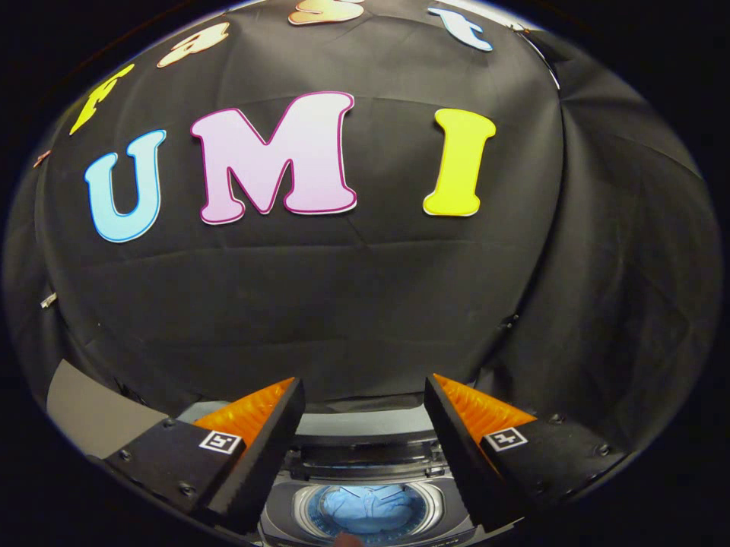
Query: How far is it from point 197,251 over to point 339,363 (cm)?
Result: The distance is about 57.0cm.
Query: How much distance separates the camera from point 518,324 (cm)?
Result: Close to 71.1cm.
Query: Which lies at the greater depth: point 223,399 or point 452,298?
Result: That would be point 223,399.
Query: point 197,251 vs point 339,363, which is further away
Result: My answer is point 339,363.
